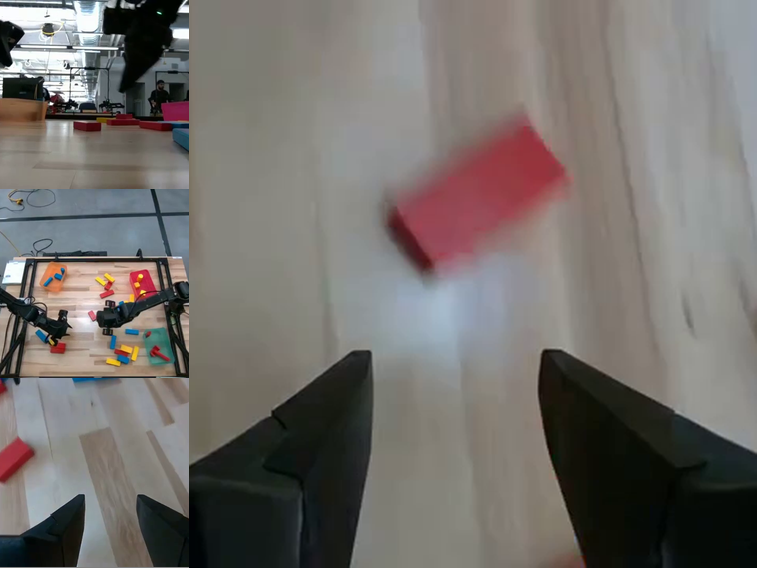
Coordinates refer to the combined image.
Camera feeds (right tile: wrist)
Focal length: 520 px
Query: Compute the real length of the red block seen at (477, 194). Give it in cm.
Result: 6.4
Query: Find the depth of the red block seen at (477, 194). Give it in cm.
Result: 17.8
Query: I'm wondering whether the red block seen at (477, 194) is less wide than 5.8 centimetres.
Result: yes
